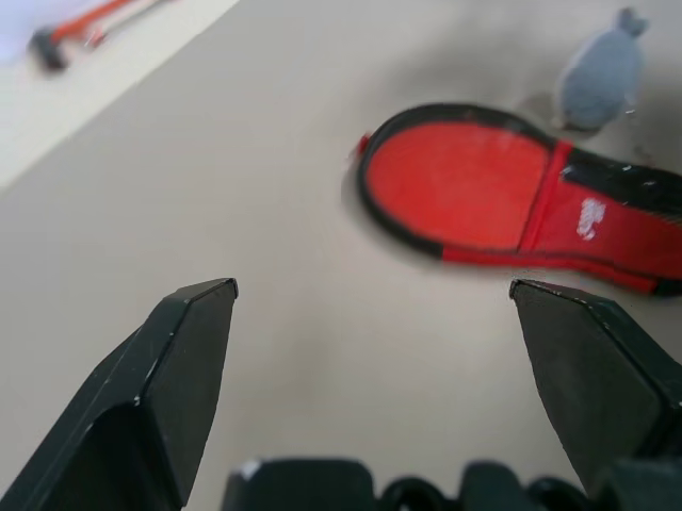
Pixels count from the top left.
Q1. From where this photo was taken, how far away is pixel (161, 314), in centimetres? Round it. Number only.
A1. 7

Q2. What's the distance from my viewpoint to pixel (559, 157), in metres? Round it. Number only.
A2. 0.34

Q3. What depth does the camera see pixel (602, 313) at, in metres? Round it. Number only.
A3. 0.07

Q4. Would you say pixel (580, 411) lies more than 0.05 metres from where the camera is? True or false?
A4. true

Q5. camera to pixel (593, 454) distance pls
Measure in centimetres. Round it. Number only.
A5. 7

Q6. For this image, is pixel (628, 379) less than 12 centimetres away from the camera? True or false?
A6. true

